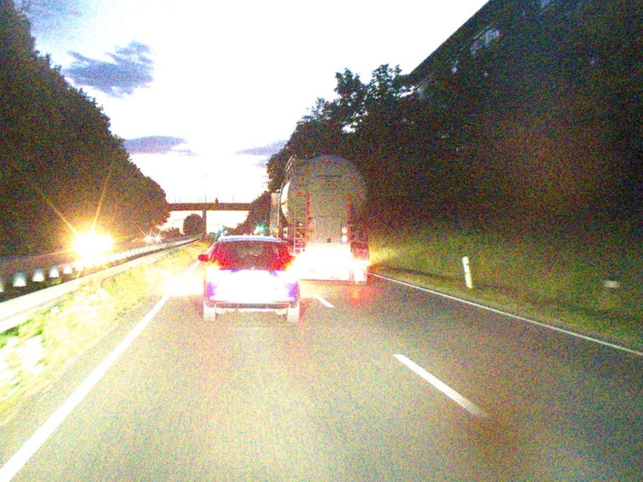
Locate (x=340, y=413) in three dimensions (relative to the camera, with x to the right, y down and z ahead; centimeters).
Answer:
(16, 142, 813)

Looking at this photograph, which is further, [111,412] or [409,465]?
[111,412]

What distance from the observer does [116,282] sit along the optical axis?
18.6 m

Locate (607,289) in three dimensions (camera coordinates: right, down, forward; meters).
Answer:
(6.91, 1.11, 23.31)

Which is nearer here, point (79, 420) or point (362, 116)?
point (79, 420)

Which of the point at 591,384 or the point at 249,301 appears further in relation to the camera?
the point at 249,301

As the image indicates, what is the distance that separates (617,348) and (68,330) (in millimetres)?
7609

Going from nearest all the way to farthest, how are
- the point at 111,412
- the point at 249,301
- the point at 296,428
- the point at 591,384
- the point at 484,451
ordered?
the point at 484,451, the point at 296,428, the point at 111,412, the point at 591,384, the point at 249,301

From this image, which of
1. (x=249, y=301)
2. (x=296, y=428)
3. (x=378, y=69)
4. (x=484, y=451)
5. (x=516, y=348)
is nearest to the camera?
(x=484, y=451)

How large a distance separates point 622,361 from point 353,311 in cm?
723

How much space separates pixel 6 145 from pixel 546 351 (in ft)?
154

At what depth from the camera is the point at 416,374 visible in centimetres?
1049

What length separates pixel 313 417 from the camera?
790cm

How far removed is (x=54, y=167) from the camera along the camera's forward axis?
7237cm

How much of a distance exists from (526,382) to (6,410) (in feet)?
17.7

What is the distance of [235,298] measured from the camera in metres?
14.9

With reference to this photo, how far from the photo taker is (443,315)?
1826 cm

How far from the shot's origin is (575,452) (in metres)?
7.00

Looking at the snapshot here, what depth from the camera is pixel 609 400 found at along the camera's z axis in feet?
30.2

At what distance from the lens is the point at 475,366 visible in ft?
37.0

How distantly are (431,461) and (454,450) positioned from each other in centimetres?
28

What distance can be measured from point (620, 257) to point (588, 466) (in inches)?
805

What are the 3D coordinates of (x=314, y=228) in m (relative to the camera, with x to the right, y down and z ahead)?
(-0.21, -0.35, 27.80)
